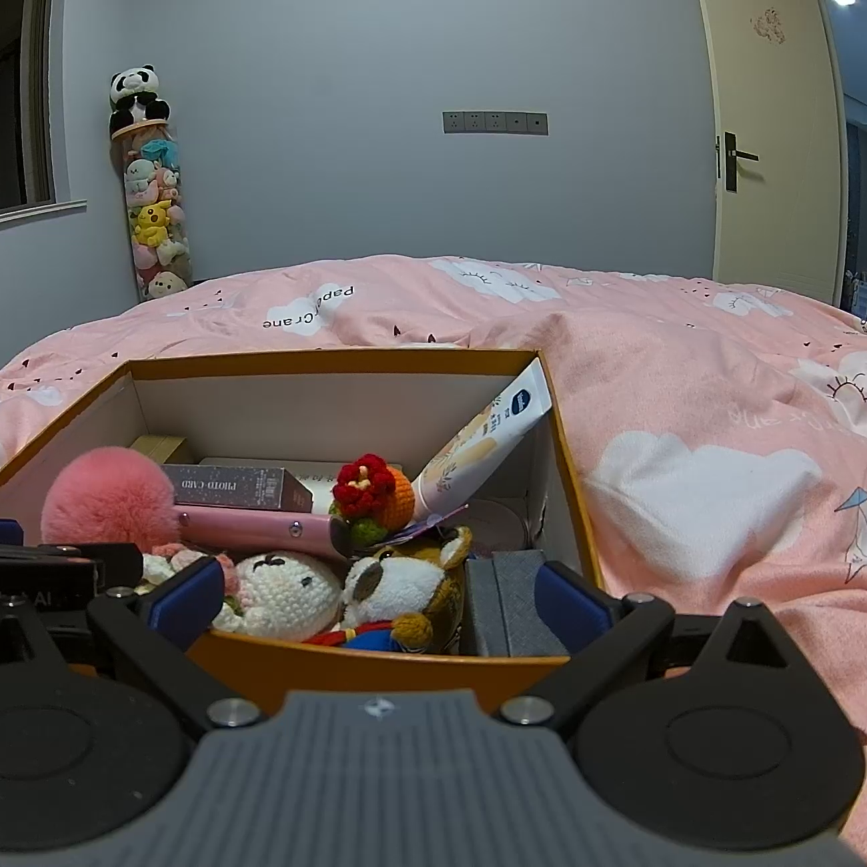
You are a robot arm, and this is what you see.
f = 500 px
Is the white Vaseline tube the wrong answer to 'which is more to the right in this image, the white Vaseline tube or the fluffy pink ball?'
no
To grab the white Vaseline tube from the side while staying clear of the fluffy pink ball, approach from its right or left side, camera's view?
right
